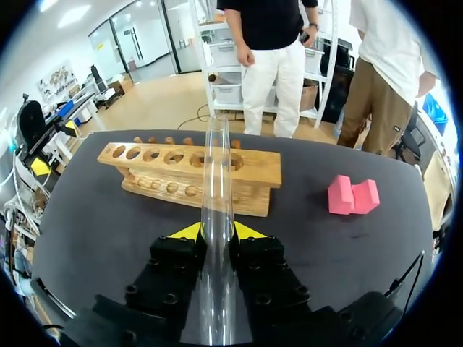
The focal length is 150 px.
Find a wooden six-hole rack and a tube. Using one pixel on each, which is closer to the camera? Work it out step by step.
Wooden six-hole rack: at (164, 171), depth ≈ 14.6 cm
Tube: at (218, 285), depth ≈ 7.5 cm
Depths: 7.5 < 14.6
Closer: tube
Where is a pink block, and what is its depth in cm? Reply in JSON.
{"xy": [341, 202], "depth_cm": 14.9}
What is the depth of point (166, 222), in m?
0.194
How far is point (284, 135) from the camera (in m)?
1.164
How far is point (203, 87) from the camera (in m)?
2.202
